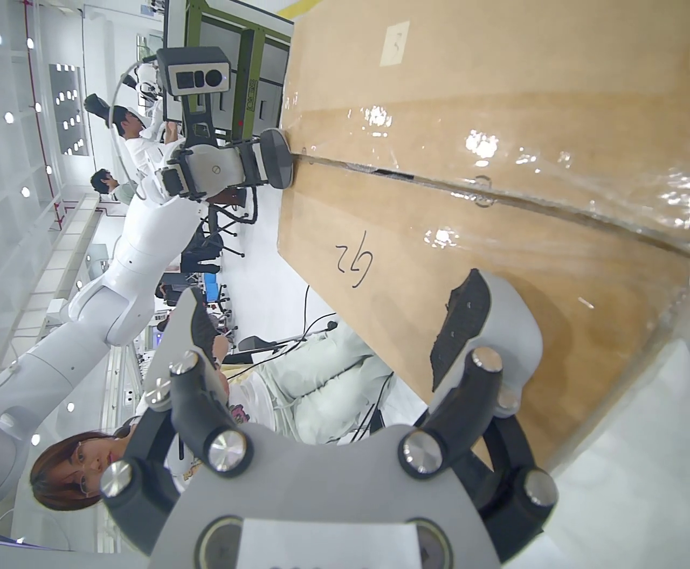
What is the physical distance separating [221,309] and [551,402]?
4.285 meters

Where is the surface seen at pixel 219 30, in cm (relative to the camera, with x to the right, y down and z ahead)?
(-58.0, -122.8, 121.5)

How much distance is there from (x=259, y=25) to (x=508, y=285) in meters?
1.697

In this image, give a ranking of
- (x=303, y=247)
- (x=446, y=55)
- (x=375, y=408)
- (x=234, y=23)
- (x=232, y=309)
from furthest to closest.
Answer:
1. (x=232, y=309)
2. (x=234, y=23)
3. (x=375, y=408)
4. (x=303, y=247)
5. (x=446, y=55)

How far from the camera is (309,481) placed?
51 millimetres

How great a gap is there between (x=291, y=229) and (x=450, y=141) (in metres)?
0.202

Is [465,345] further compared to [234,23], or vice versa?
[234,23]

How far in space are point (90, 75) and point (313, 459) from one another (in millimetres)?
7242

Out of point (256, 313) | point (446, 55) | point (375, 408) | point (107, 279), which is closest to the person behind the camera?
point (446, 55)

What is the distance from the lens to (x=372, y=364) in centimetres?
76.0

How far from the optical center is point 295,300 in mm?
2070

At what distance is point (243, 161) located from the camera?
0.926 ft

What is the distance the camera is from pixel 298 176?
28.0cm

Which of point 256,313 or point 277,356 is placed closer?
point 277,356

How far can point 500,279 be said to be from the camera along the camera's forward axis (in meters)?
0.090

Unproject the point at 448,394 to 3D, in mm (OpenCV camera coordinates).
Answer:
(31, 33, 69)

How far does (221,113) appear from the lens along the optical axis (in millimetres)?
1564

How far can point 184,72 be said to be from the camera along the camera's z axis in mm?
240

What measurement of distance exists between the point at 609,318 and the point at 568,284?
0.016m

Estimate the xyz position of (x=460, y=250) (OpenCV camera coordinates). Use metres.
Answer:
(0.061, -0.011, 0.123)

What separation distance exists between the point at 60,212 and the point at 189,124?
729.7 centimetres

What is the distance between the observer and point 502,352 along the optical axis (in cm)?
7.4

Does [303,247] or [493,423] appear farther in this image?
[303,247]
